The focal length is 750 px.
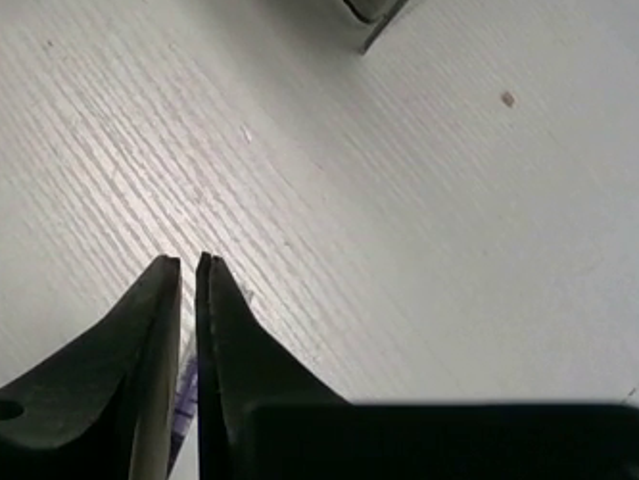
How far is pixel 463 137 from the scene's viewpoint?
0.313 metres

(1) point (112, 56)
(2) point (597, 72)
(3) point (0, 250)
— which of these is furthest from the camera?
(2) point (597, 72)

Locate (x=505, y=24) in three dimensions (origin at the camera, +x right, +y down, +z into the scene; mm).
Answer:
(79, -92, 327)

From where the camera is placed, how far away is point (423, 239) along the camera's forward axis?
0.986ft

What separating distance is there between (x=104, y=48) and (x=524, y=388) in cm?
20.7

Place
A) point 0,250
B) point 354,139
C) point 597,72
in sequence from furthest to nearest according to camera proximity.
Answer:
point 597,72 > point 354,139 > point 0,250

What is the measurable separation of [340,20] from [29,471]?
28.4 cm

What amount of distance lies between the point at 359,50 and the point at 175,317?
218 millimetres

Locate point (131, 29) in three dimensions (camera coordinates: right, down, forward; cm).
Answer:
(-7.3, -8.1, 28.1)

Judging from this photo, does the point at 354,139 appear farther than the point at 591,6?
No

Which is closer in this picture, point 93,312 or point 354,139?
point 93,312

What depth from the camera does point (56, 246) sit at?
26.1cm

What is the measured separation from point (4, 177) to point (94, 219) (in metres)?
0.036

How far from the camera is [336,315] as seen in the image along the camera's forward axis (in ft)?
0.938

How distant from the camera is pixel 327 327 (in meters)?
0.284

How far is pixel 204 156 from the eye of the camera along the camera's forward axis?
28.1 centimetres

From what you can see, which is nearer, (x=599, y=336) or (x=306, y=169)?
(x=306, y=169)

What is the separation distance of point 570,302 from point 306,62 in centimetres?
14.2

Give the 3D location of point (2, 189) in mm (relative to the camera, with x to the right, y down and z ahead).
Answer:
(-114, -18, 258)

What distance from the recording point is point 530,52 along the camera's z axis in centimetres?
32.8

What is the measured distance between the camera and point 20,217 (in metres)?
0.258

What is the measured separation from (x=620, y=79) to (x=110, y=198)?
0.224m

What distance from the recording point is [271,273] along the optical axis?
11.08 inches
